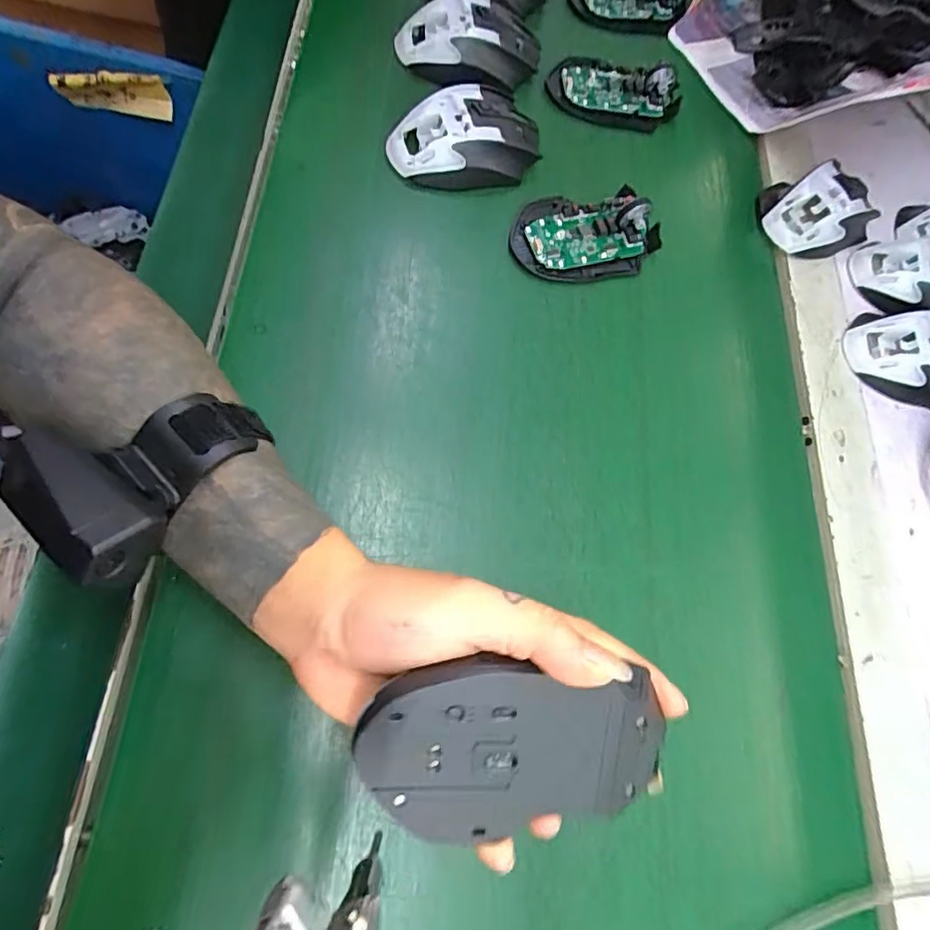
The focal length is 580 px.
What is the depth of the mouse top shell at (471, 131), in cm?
42.9
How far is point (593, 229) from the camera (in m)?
0.41
